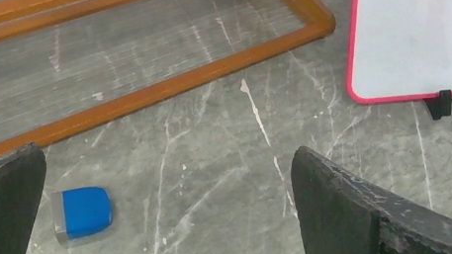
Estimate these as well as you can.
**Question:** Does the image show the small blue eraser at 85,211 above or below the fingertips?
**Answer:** The small blue eraser at 85,211 appears below the fingertips in the image.

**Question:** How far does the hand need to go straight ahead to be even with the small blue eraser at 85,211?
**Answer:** Close to 0.090 m.

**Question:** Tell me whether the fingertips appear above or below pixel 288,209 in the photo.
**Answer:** In the photo, the fingertips are above pixel 288,209.

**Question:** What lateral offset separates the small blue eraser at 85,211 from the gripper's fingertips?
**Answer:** Close to 0.086 m to the left.

